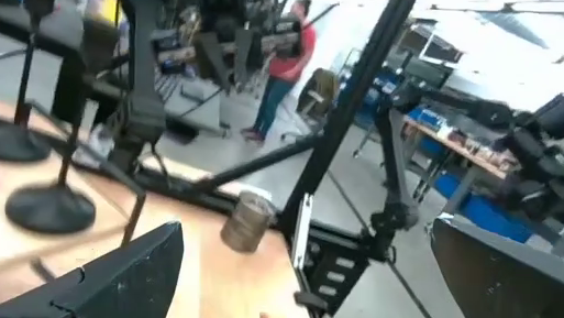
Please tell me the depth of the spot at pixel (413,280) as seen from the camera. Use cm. 284.6 centimeters.
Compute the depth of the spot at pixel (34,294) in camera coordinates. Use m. 0.062 meters.
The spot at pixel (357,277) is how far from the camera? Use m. 0.843 meters.
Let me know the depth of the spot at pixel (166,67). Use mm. 463 millimeters.
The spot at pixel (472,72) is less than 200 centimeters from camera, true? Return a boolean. False
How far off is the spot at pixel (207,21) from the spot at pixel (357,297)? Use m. 2.192 meters.
